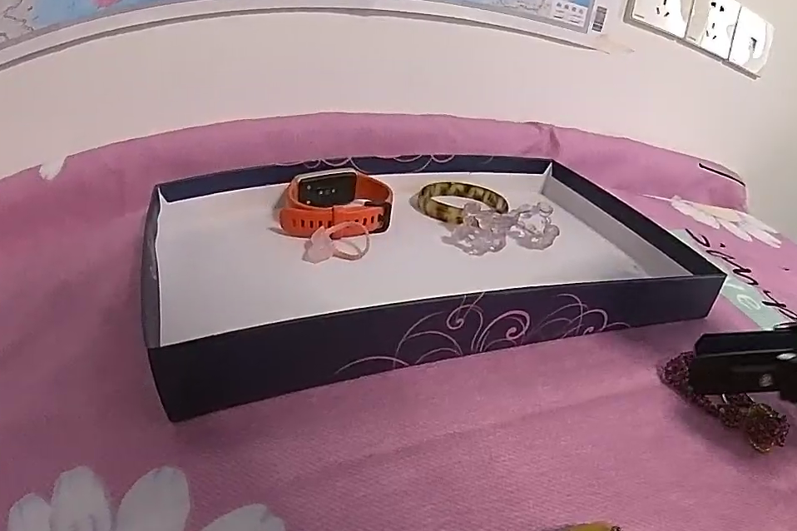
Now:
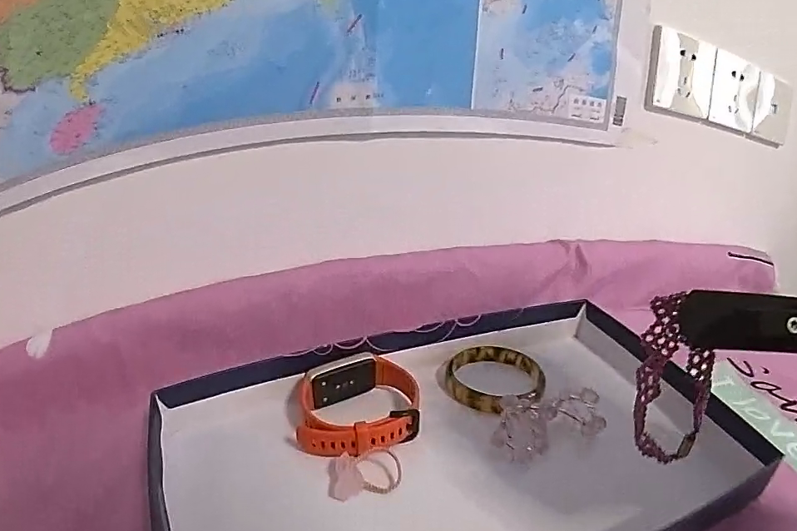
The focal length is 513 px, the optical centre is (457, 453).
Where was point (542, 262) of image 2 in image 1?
[517, 137]
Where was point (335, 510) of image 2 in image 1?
[307, 268]
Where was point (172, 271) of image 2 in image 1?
[181, 111]
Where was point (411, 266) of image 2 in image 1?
[395, 124]
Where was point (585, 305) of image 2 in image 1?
[551, 163]
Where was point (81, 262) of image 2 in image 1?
[100, 99]
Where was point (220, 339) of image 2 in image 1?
[216, 170]
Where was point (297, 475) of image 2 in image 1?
[274, 248]
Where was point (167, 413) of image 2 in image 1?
[166, 203]
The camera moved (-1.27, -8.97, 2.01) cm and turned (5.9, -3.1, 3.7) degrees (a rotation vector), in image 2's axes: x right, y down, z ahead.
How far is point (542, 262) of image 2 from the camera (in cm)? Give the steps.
Match in image 1: (517, 137)
Lens distortion: too large to triangulate
Depth by eye ≈ 41.3 cm
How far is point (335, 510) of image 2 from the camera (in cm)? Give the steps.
Match in image 1: (307, 268)
Lens distortion: too large to triangulate
Depth by eye ≈ 23.2 cm
